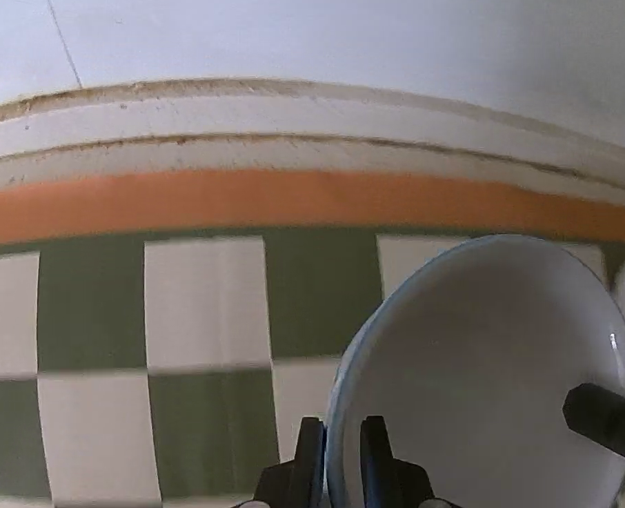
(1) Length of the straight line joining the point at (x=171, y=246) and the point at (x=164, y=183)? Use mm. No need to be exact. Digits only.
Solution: 44
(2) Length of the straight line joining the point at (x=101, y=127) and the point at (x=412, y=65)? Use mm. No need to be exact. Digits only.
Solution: 201
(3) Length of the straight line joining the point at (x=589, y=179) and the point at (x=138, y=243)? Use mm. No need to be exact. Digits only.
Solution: 395
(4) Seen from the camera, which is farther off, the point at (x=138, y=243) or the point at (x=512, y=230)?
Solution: point at (x=512, y=230)
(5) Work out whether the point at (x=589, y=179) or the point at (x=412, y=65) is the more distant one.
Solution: point at (x=589, y=179)
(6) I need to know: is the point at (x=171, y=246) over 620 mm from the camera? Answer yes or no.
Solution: No.
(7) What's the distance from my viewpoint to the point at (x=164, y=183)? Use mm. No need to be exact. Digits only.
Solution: 265
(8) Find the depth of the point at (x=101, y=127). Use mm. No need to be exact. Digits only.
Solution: 250
